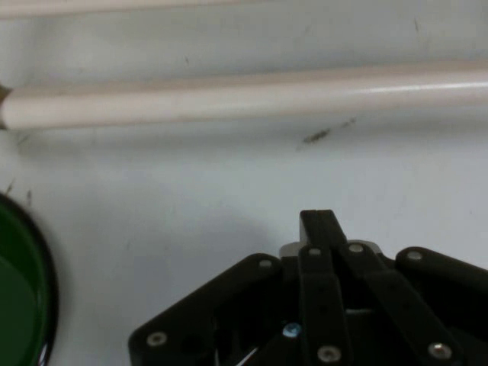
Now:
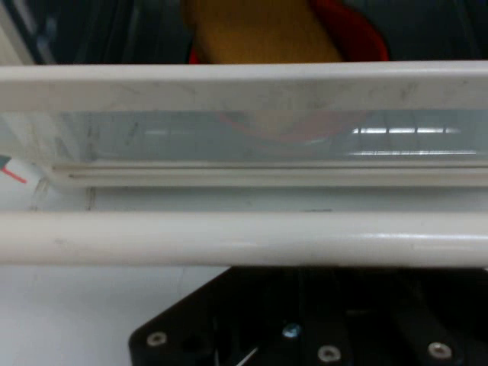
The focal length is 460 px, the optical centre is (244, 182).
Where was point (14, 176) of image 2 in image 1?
out of view
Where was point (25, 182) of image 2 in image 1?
out of view
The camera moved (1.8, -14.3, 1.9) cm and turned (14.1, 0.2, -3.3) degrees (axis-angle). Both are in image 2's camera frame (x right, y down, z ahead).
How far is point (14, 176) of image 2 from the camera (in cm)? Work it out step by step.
Match in image 1: out of view, so can't triangulate
Depth by eye ≈ 41.4 cm
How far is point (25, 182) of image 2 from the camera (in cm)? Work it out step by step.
Match in image 1: out of view, so can't triangulate
Depth by eye ≈ 41.1 cm
